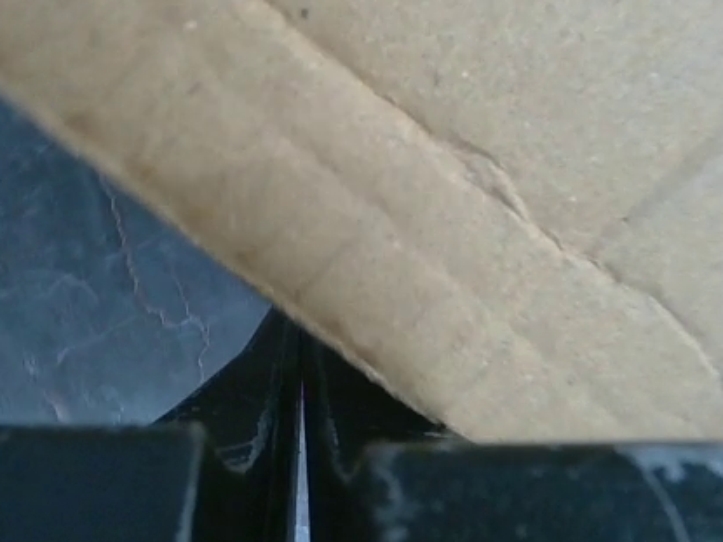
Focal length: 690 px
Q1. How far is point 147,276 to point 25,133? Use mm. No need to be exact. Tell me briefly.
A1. About 46 mm, straight-line.

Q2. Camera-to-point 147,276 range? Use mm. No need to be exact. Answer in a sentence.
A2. I'd estimate 174 mm.

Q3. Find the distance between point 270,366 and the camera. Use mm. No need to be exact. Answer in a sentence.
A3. I'd say 103 mm.

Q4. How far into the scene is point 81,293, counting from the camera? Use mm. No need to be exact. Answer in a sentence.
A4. It's roughly 167 mm from the lens.

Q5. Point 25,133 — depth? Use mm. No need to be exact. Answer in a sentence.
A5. That's 148 mm.

